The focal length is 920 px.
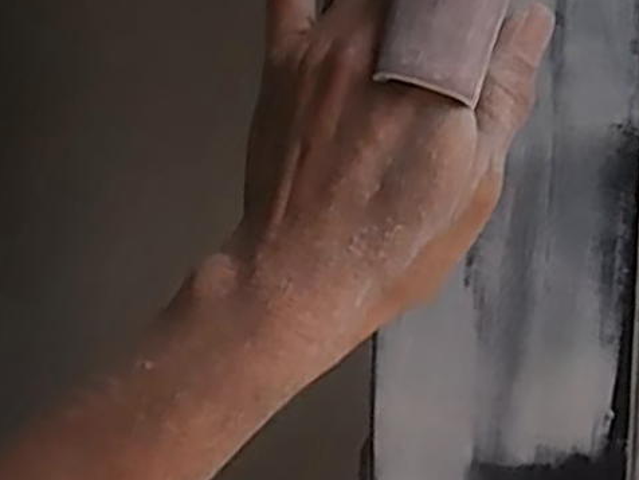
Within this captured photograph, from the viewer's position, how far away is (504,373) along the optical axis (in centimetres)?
33.0

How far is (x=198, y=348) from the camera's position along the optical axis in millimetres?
283

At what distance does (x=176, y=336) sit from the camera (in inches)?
11.28

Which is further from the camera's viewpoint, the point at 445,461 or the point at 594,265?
the point at 445,461

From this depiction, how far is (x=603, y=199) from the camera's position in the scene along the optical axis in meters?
0.301

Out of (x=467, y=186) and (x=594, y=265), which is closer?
(x=467, y=186)

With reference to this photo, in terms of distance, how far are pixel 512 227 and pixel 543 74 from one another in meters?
0.054

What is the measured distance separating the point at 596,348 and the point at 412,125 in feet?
0.341

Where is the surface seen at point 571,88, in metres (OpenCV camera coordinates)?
(0.084, -0.050, 0.300)

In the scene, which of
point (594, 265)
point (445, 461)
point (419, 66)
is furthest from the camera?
point (445, 461)

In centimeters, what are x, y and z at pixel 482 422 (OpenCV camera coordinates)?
(5.9, 6.6, 33.8)

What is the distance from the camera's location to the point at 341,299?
0.281 m

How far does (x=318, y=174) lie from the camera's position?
28.4 cm

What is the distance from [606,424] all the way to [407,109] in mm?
131

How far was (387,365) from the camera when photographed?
349 mm

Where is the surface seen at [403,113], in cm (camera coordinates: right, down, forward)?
(2.5, -3.8, 27.5)

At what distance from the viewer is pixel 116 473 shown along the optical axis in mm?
273

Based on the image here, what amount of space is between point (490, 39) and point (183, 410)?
0.465 feet

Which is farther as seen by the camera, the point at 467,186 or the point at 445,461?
the point at 445,461

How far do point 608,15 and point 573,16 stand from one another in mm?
11

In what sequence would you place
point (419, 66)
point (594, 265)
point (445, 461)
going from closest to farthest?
1. point (419, 66)
2. point (594, 265)
3. point (445, 461)

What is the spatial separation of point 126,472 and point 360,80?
0.132m

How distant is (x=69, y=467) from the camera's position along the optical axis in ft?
0.912
